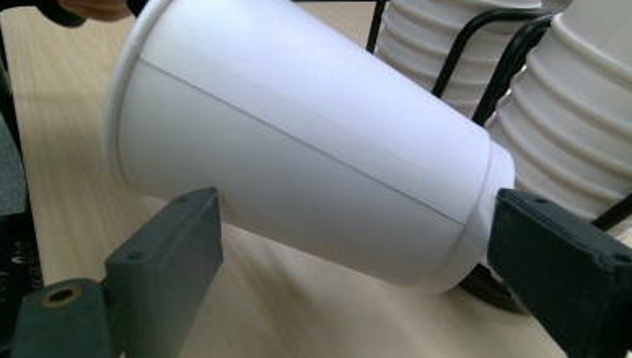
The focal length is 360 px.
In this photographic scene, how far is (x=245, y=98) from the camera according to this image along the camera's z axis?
96mm

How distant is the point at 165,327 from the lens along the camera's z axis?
0.067m

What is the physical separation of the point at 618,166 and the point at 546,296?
0.327ft

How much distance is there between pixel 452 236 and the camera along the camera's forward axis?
106 mm

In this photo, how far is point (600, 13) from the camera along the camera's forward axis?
0.438 ft

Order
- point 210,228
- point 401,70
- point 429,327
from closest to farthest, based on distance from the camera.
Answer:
point 210,228 → point 429,327 → point 401,70

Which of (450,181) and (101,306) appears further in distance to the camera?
(450,181)

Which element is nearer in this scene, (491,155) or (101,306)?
(101,306)

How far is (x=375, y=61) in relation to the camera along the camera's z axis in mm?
113

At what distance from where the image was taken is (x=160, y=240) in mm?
69

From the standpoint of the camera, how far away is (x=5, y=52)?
12.00 inches

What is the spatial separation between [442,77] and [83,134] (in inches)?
9.35

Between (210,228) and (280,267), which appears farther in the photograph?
(280,267)

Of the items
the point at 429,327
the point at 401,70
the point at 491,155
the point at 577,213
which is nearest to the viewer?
the point at 491,155

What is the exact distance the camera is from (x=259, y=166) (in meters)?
0.101

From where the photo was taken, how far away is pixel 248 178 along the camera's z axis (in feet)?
0.336

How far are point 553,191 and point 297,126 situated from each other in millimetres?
128

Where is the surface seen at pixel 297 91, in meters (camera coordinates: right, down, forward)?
(-0.005, -0.024, 0.098)

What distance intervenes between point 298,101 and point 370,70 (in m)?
0.026

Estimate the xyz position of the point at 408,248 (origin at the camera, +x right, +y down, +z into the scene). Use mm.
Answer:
(28, 21, 108)

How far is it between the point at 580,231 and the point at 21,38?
1.417 feet

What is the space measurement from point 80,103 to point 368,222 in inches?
10.42

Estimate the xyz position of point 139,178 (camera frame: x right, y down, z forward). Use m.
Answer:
(-0.055, 0.000, 0.111)
